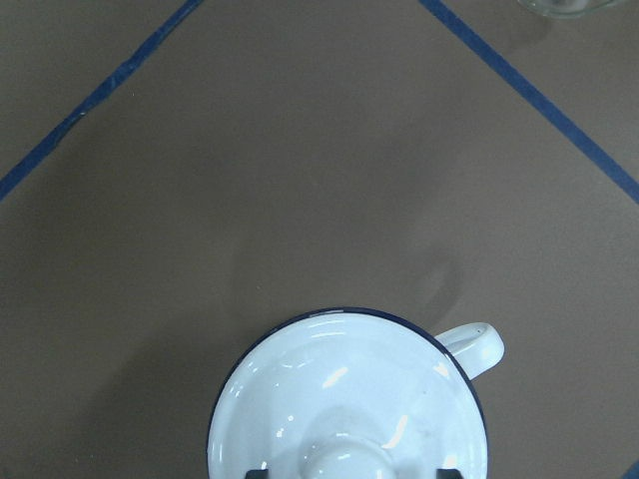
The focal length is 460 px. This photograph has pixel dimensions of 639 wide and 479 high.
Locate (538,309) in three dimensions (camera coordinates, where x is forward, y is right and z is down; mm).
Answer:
(277, 131, 41)

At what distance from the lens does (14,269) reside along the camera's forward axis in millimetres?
287

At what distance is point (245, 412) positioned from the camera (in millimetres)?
173

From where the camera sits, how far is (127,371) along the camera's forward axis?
281 mm

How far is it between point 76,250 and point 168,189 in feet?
0.224

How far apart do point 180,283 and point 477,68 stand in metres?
0.228

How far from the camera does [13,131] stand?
0.295 metres

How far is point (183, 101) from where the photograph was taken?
0.294 meters

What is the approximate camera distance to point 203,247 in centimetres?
28.6

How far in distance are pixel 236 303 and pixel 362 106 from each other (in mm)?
146

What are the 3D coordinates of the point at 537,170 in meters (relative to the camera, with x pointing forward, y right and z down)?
(0.284, 0.133, -0.044)

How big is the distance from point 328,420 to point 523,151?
0.209m

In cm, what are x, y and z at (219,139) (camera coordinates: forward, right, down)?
(29.1, -6.3, -6.4)

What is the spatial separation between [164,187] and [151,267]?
0.051m

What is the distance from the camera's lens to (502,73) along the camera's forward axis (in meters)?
0.289

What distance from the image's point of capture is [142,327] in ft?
0.927

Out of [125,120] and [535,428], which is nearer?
[535,428]

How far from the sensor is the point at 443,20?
0.293 meters

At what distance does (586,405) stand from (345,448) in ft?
0.634
